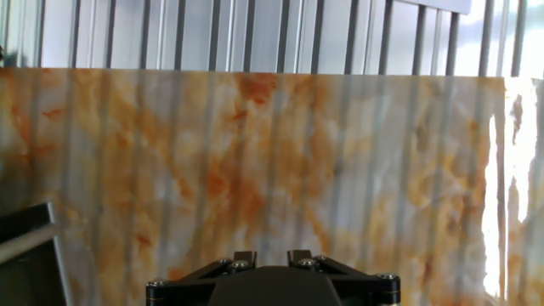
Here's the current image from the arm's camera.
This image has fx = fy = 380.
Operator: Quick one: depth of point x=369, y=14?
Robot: 0.454 m.
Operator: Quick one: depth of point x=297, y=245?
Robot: 0.466 m.
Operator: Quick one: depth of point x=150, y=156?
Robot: 0.456 m.
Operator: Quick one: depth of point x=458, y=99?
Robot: 0.463 m.
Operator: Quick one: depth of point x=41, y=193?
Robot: 0.454 m.
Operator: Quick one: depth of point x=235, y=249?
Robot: 0.464 m.
